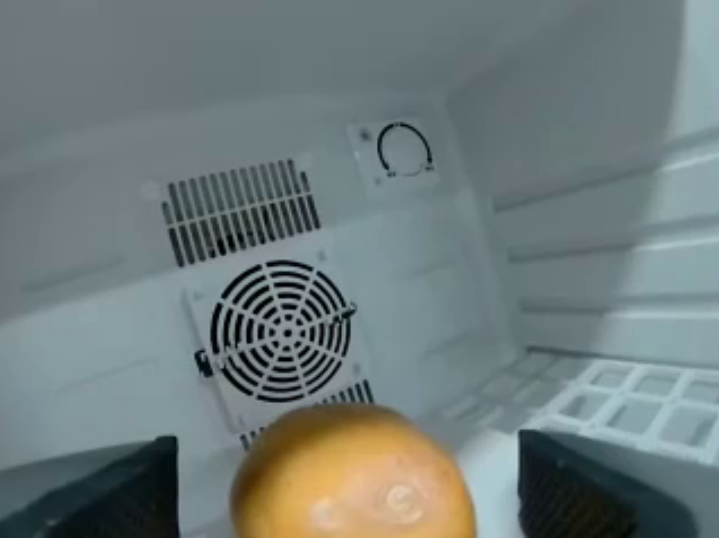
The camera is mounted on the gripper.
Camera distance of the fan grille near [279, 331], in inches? 7.4 in
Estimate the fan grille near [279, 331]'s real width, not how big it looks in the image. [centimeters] 8.4 cm
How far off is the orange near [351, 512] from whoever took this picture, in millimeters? 76 mm
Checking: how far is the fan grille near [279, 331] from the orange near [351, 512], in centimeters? 12.2 cm
